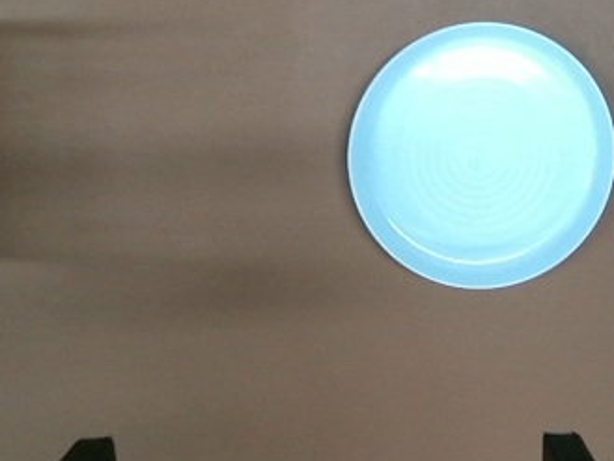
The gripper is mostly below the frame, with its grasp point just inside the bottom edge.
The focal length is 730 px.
Relative to the camera, the pale blue plate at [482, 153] sits at a depth of 510 millimeters.
Getting the TCP in line with the pale blue plate takes 88 millimeters right and 42 millimeters up.
